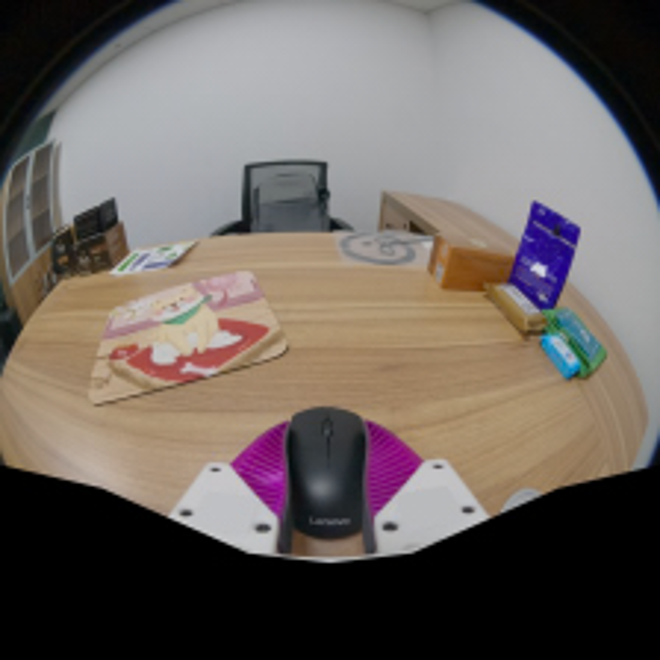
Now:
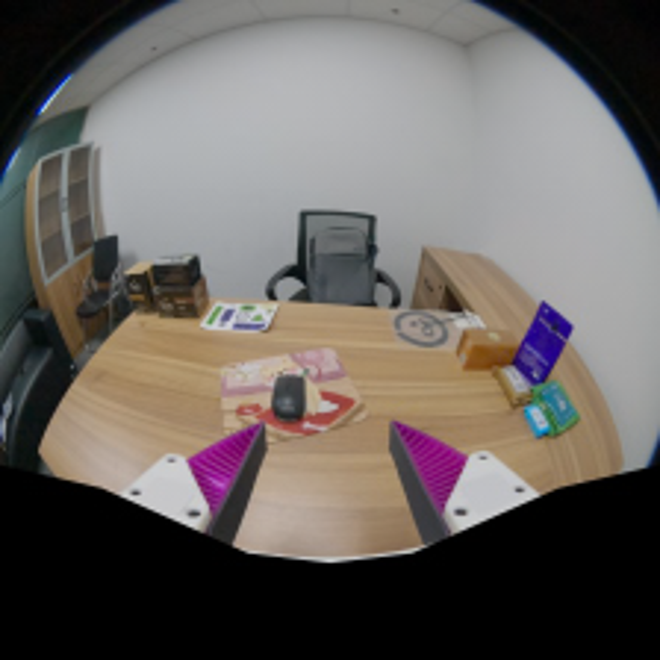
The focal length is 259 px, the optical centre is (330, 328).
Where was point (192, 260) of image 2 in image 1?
[107, 203]
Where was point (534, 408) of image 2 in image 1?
[553, 337]
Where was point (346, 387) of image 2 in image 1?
[259, 312]
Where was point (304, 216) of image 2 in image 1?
[249, 169]
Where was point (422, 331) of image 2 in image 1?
[379, 249]
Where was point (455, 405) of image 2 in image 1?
[437, 331]
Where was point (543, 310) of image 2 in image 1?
[537, 213]
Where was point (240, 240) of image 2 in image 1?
[188, 208]
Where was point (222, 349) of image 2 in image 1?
[122, 290]
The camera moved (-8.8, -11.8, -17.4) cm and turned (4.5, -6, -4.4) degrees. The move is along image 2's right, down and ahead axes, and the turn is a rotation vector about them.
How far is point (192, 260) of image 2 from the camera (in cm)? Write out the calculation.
Match in image 1: (107, 203)
Lens distortion: too large to triangulate
Depth ≈ 60.6 cm
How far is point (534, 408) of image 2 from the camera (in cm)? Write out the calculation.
Match in image 1: (553, 337)
Lens distortion: too large to triangulate
Depth ≈ 42.0 cm
